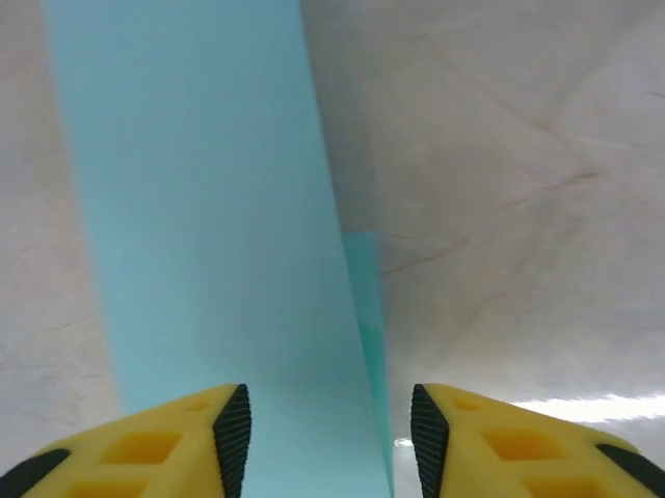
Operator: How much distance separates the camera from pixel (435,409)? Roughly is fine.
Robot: 3 inches
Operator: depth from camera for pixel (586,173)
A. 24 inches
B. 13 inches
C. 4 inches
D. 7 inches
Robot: C
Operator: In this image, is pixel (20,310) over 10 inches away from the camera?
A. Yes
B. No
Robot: B
